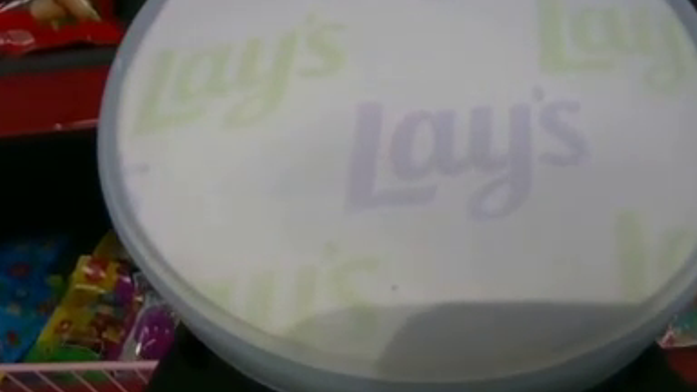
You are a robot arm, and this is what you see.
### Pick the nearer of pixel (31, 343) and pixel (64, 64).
pixel (64, 64)

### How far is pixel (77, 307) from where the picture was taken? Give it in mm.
741 mm

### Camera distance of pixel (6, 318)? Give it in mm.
748 mm

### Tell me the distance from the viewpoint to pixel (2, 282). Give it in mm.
791 mm

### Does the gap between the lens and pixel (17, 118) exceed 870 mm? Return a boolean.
false

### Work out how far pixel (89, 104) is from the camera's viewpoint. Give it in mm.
403 mm

